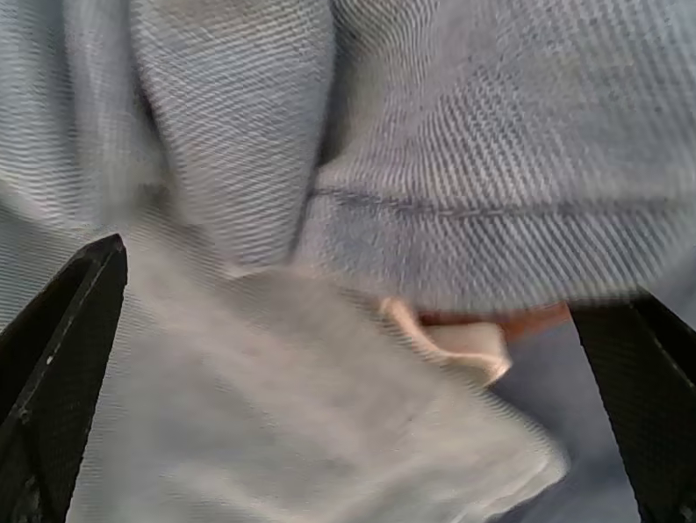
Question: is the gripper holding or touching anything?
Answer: nothing clearly gripped, its fingers are open around the cloth

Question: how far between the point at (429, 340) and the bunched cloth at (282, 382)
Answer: 5.0 cm

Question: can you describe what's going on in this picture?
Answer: it's a close-up of rumpled fabric seen between two black gripper fingers. a ribbed blue-grey cloth with a stitched hem is folded across the top, and a paler grey-beige cloth lies below it. a bit of peach and reddish-brown material peeks out between them on the right, with a darker grey surface in the lower right.

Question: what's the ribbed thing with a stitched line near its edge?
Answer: it's a piece of folded blue-grey fabric with a sewn hem.

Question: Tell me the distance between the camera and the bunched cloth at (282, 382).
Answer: 17.6 cm

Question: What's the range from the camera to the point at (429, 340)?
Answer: 15.7 cm

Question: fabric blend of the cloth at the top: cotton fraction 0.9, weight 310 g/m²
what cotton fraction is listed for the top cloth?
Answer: the cotton fraction is listed as 0.9.

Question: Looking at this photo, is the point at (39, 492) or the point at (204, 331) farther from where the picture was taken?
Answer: The point at (204, 331)

